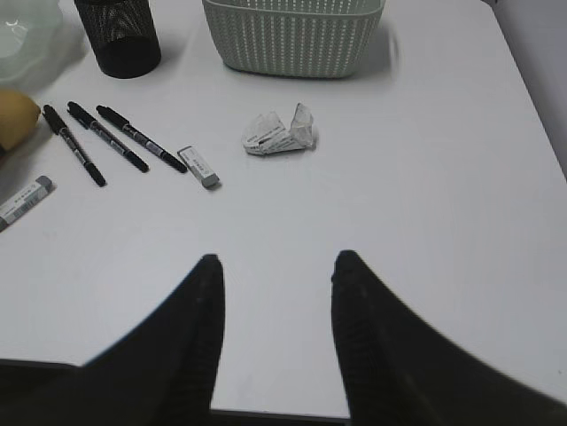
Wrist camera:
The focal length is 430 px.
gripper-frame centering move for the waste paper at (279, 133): 0.4 cm right and 4.7 cm down
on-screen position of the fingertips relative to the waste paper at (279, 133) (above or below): below
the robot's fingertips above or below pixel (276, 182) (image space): below
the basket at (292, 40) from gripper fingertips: 38.9 cm
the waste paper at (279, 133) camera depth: 43.0 cm
